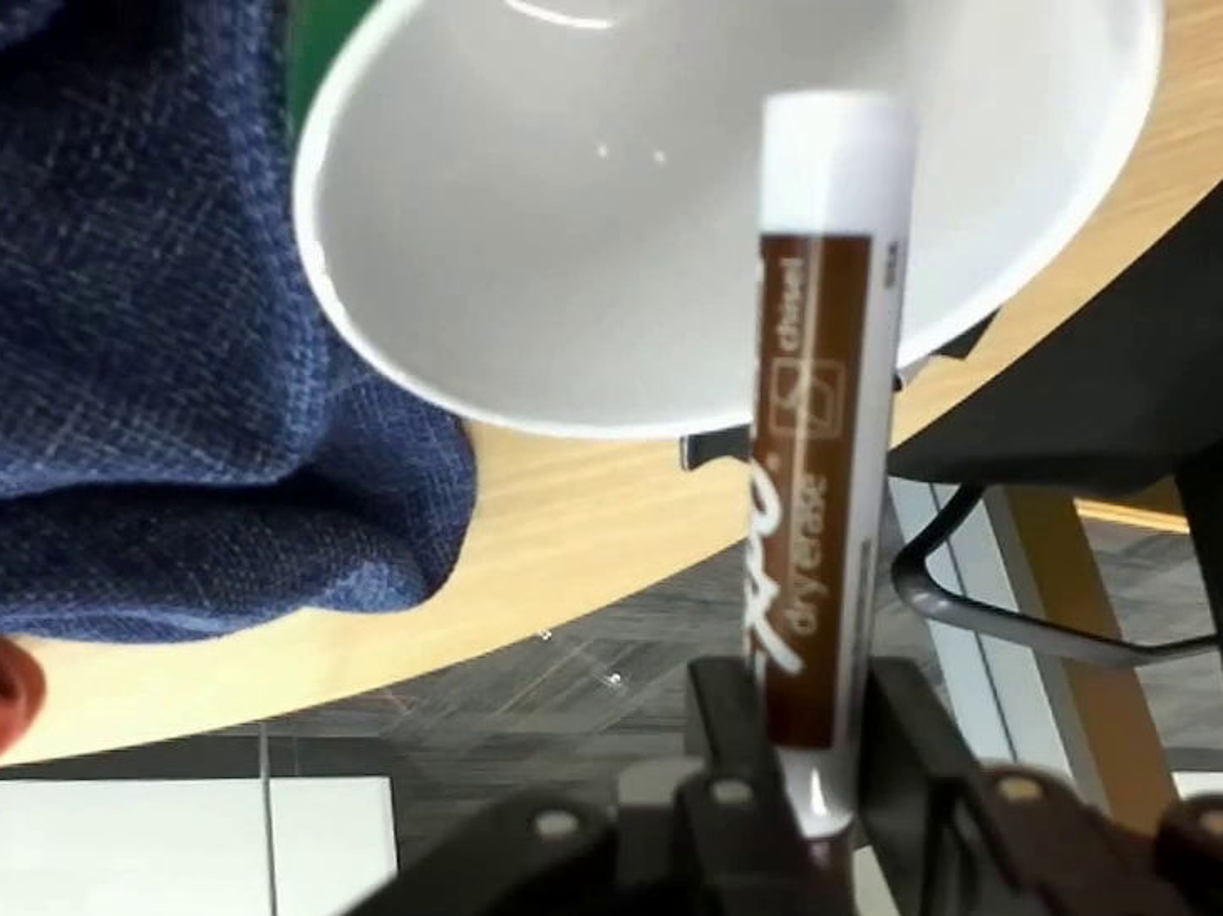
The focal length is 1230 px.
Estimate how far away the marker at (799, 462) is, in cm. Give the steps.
Actual size ≈ 1.6 cm
Opposite edges: (752, 461), (884, 466)
Size in the image = √((884 − 752)² + (466 − 461)²) = 132 px
Distance from the camera = focal length × actual size / size in the image = 1230 × 1.6 / 132 = 14.9 cm
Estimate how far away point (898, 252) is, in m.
0.137
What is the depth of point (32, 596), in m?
0.312
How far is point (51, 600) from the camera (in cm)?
31.6
